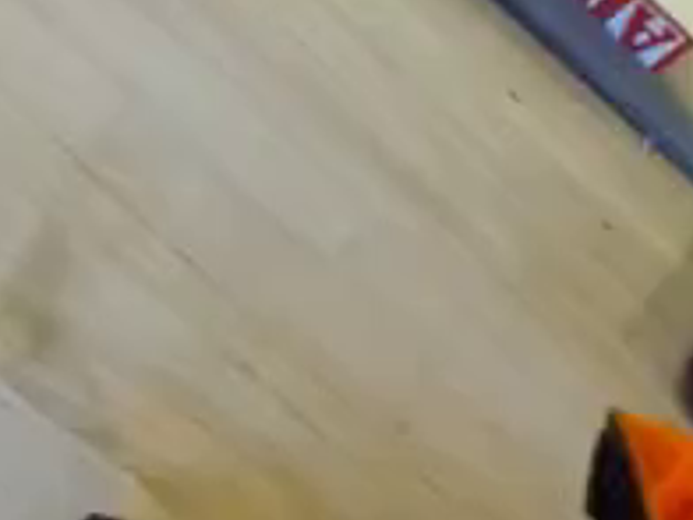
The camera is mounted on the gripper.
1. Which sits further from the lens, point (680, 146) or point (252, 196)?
point (680, 146)
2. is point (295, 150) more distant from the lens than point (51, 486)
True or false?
true
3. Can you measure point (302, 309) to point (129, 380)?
0.060 m
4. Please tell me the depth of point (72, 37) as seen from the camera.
0.375 m
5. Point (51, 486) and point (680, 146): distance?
0.266 m
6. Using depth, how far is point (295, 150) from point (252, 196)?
0.023 m
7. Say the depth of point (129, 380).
0.345 m
